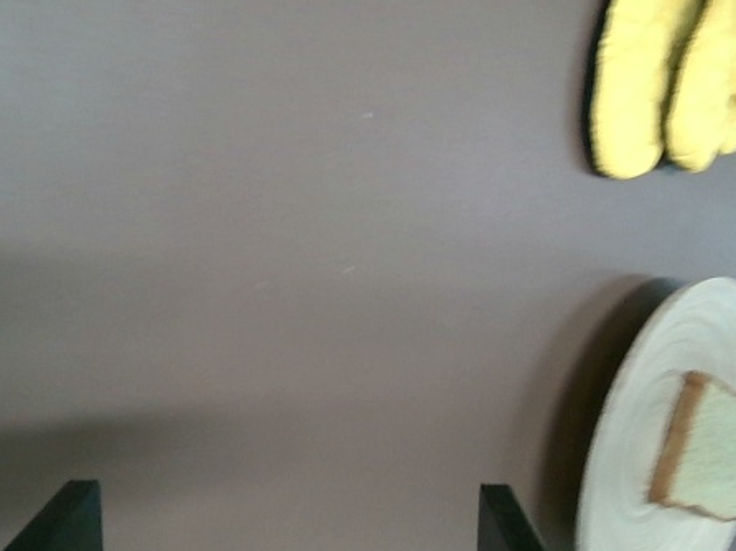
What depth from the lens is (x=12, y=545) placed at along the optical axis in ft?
0.383

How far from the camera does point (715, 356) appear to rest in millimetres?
568

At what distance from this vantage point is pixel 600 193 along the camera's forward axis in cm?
45.0

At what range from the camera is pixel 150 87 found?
0.232 meters

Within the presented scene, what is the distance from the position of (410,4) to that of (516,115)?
101 millimetres

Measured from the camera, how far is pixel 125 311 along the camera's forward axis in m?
0.240

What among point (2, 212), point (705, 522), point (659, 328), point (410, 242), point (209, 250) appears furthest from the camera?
point (705, 522)

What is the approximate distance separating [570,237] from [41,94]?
335 mm

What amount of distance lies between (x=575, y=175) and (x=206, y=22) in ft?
0.896

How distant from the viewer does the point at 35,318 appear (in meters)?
0.219

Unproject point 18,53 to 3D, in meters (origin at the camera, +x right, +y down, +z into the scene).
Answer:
(-0.115, -0.073, 0.201)

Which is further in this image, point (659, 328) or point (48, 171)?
point (659, 328)

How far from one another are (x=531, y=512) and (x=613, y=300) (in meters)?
0.165

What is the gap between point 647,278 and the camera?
1.695 ft

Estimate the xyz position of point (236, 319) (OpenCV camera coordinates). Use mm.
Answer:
(-57, 19, 273)

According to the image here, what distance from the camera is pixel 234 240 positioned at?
0.266 m

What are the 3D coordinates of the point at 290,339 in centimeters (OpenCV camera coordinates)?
(-3.6, 2.9, 29.4)

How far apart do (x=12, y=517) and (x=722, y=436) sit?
0.525 metres

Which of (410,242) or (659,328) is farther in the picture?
(659,328)

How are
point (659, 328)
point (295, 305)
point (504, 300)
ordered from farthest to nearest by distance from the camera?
point (659, 328) → point (504, 300) → point (295, 305)

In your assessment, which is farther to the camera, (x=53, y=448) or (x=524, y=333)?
(x=524, y=333)

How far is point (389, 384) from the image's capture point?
342 millimetres

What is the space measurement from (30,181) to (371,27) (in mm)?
167
